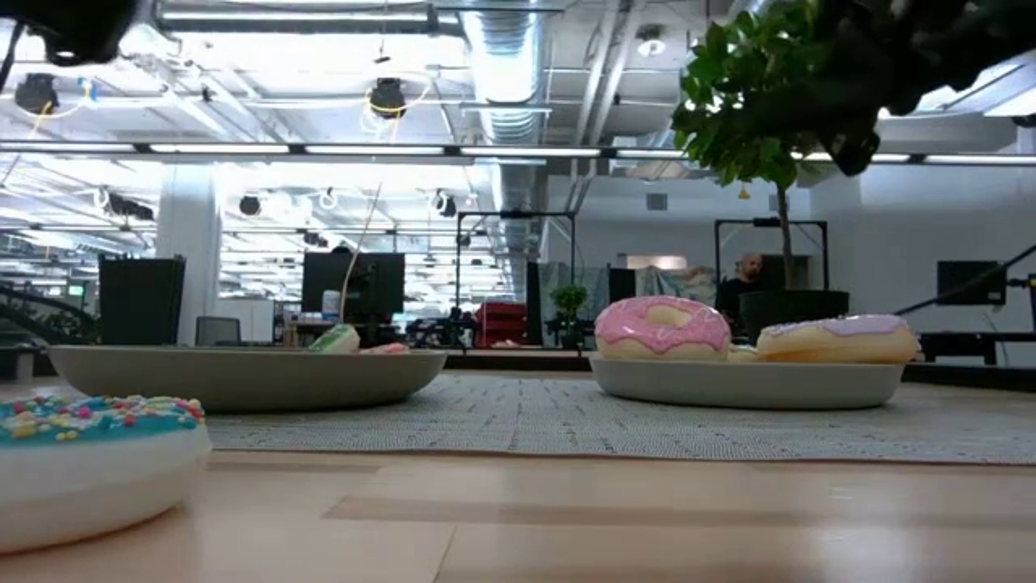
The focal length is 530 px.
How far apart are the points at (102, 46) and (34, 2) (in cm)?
3.0
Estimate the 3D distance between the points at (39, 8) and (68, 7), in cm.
1.3
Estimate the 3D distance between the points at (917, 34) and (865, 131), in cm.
6.5
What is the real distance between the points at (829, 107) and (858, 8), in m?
0.088
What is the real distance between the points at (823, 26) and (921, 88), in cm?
9.7
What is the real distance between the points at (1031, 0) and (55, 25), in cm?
57.6
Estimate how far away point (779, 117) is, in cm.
37.4
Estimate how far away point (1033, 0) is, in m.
0.340
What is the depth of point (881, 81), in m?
0.343
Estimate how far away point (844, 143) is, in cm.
44.1
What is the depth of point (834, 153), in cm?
45.1
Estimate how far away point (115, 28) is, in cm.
27.8
